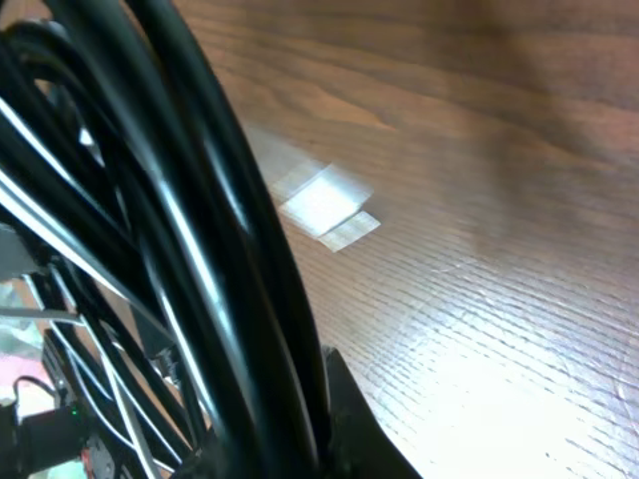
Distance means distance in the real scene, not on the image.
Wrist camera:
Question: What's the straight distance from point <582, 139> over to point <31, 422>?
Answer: 0.578 m

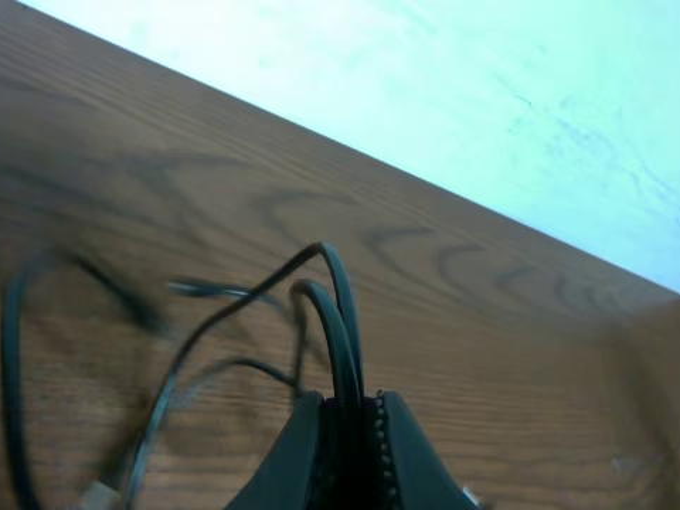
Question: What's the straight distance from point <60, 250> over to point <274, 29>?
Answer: 0.212 m

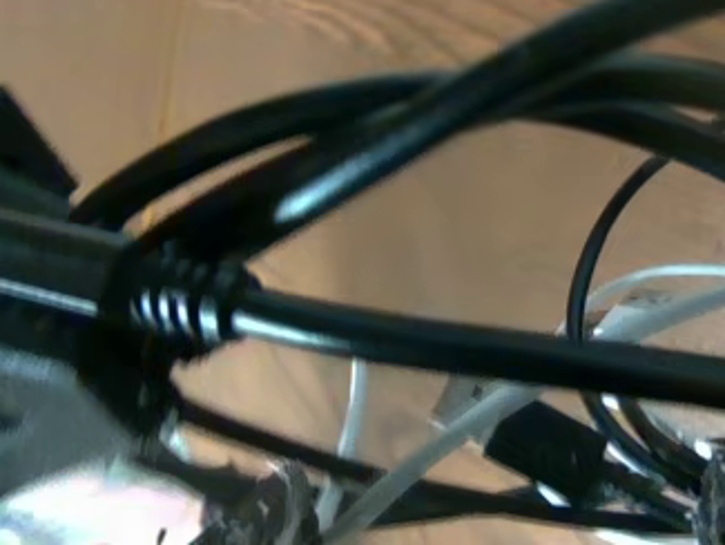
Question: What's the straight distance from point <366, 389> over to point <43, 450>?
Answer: 0.366 m

